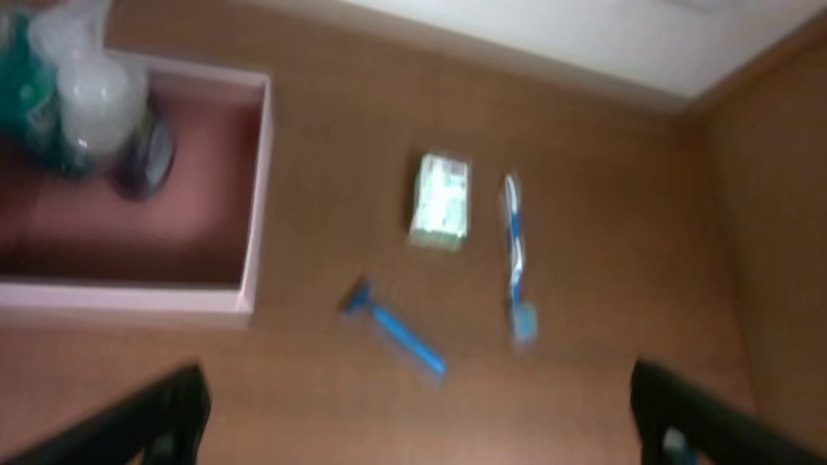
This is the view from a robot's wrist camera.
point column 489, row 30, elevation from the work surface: 19 mm
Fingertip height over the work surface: 315 mm
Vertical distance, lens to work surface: 412 mm
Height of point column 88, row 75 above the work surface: 140 mm
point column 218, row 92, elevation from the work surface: 69 mm
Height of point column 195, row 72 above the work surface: 87 mm
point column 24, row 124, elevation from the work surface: 96 mm
